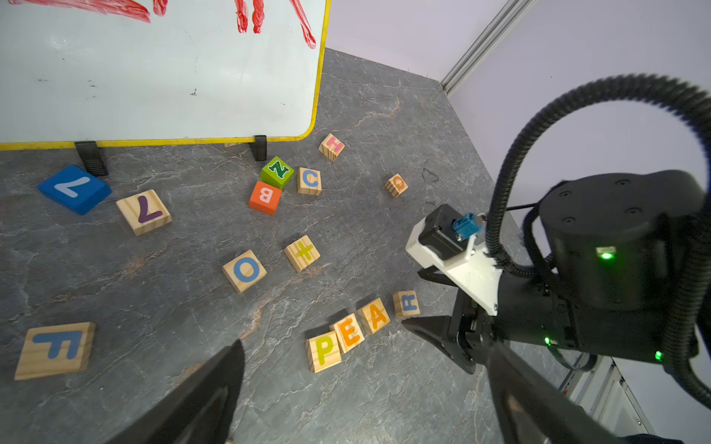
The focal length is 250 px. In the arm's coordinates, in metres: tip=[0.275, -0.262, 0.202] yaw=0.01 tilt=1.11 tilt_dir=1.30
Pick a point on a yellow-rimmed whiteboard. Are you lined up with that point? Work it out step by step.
Yellow-rimmed whiteboard: pixel (129, 76)
Where the gripper would land if lowered vertically: (259, 377)
Gap right in the picture ≈ -0.170 m
Gap up in the picture ≈ 0.208 m
Picture right, in the arm's axes = (cos(yaw), sin(yaw)) = (cos(0.01), sin(0.01)) = (1.000, 0.010)
Picture up, in the arm's axes = (-sin(yaw), cos(yaw)) = (-0.010, 1.000)
Move = gap right × picture right + gap up × picture up = -0.170 × (1.000, 0.010) + 0.208 × (-0.010, 1.000) = (-0.172, 0.206) m
Target = tip + move = (0.275, -0.262) + (-0.172, 0.206) = (0.103, -0.056) m
Length of the move = √((-0.172)² + 0.206²) = 0.268 m
Lined up (within 0.02 m)? 0.268 ≥ 0.02, so no
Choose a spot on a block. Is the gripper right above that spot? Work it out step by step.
Block: pixel (243, 270)
Where the gripper would land if lowered vertically: (259, 377)
Gap right in the picture ≈ -0.038 m
Gap up in the picture ≈ 0.087 m
Picture right, in the arm's axes = (cos(yaw), sin(yaw)) = (cos(0.01), sin(0.01)) = (1.000, 0.010)
Picture up, in the arm's axes = (-sin(yaw), cos(yaw)) = (-0.010, 1.000)
Move = gap right × picture right + gap up × picture up = -0.038 × (1.000, 0.010) + 0.087 × (-0.010, 1.000) = (-0.039, 0.087) m
Target = tip + move = (0.275, -0.262) + (-0.039, 0.087) = (0.236, -0.175) m
Length of the move = √((-0.039)² + 0.087²) = 0.095 m
Lined up (within 0.02 m)? 0.095 ≥ 0.02, so no
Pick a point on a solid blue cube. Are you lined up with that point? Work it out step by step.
Solid blue cube: pixel (72, 187)
Where the gripper would land if lowered vertically: (259, 377)
Gap right in the picture ≈ -0.186 m
Gap up in the picture ≈ 0.128 m
Picture right, in the arm's axes = (cos(yaw), sin(yaw)) = (cos(0.01), sin(0.01)) = (1.000, 0.010)
Picture up, in the arm's axes = (-sin(yaw), cos(yaw)) = (-0.010, 1.000)
Move = gap right × picture right + gap up × picture up = -0.186 × (1.000, 0.010) + 0.128 × (-0.010, 1.000) = (-0.187, 0.126) m
Target = tip + move = (0.275, -0.262) + (-0.187, 0.126) = (0.088, -0.136) m
Length of the move = √((-0.187)² + 0.126²) = 0.225 m
Lined up (within 0.02 m)? 0.225 ≥ 0.02, so no
